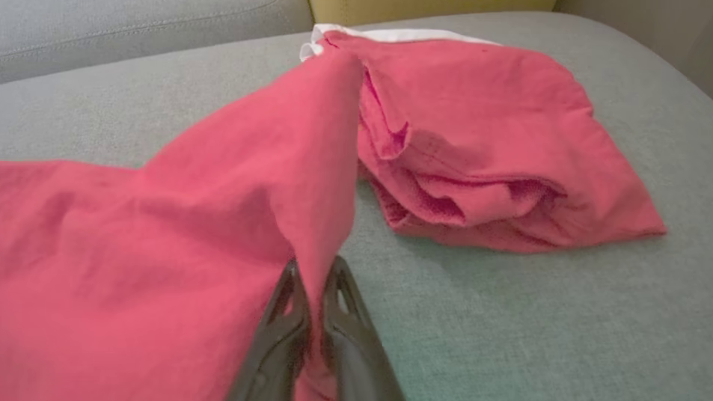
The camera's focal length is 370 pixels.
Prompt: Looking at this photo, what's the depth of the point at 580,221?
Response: From the viewpoint of this photo, the point at 580,221 is 187 millimetres away.

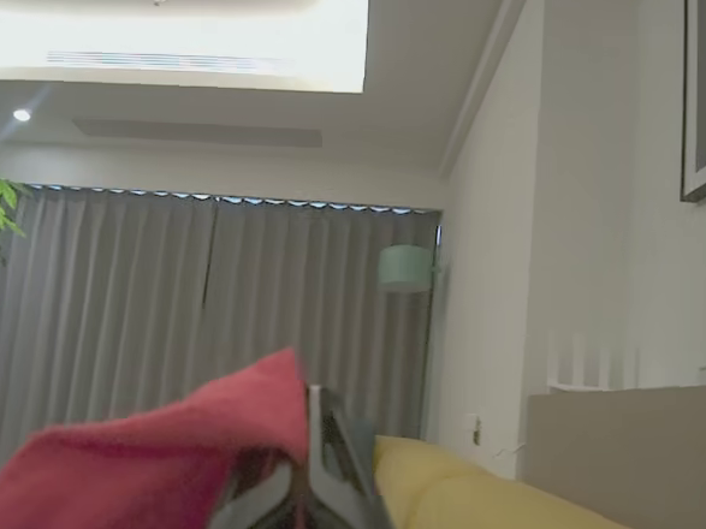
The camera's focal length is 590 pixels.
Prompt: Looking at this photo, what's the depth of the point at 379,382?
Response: From the viewpoint of this photo, the point at 379,382 is 3630 millimetres away.

